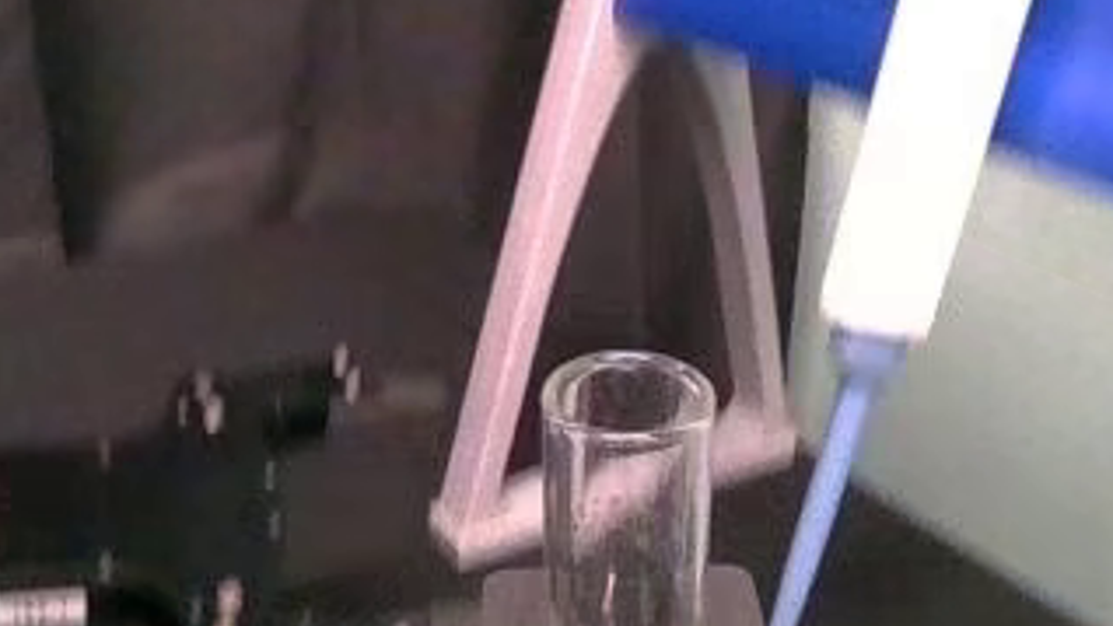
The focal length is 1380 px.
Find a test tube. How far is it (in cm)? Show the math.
Location: (628, 410)
Edge pixels: (558, 620), (694, 620)
Span in the image = 694 - 558 = 136 px
Real span ≈ 1.4 cm
Distance from the camera = focal length * real span / span in the image = 1380 * 1.4 / 136 = 14.2 cm
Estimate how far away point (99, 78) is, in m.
0.75
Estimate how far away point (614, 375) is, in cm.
14.6
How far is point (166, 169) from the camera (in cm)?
79.4
